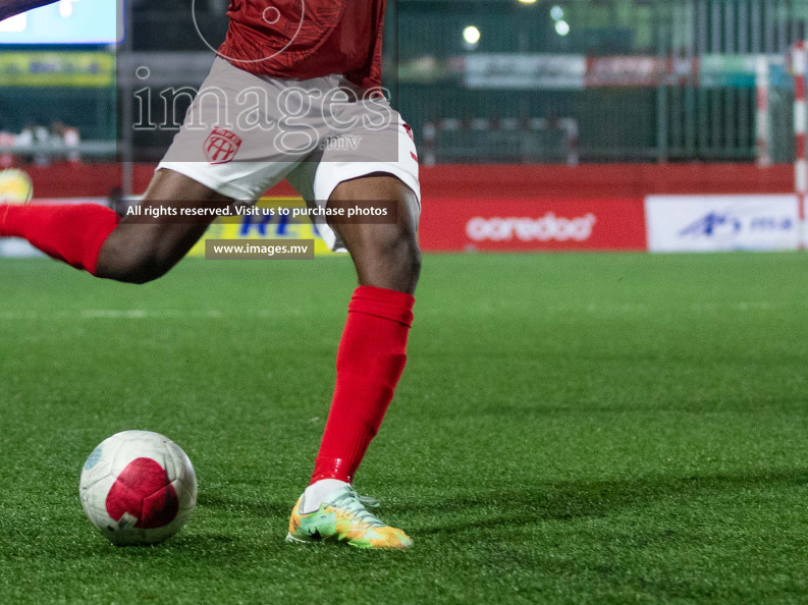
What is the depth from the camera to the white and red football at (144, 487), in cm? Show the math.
Edges: (79, 486), (196, 486)
Real size across the view ≈ 28.5 cm
Size in the image = 196 - 79 = 117 px
Focal length ≈ 1510 px
Depth = focal length · real size / size in the image = 1510 · 28.5 / 117 = 367.8 cm
